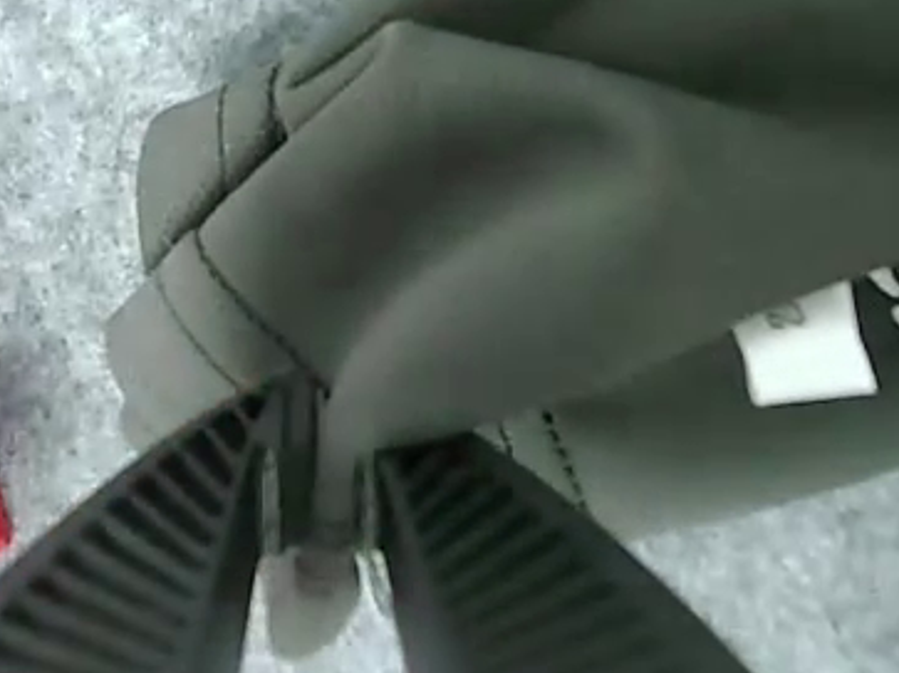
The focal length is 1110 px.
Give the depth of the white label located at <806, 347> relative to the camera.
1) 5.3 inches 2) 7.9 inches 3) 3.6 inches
1
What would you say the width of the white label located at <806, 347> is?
0.5 inches
